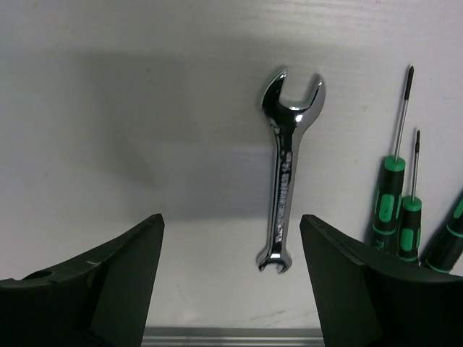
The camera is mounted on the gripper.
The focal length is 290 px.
Operator: Depth to the black precision screwdriver near (385, 225), please. Give it in mm.
Robot: about 169 mm
Operator: Is the target, the silver open-ended wrench near (290, 118), left or right of where the fingers are?
Robot: right
Operator: pointing line of jaws within 44 mm of the black precision screwdriver near (385, 225)
True or false?
Robot: false
Operator: What's the approach-axis offset to the silver open-ended wrench near (290, 118) from the fingertips? Give it in mm.
Robot: about 26 mm
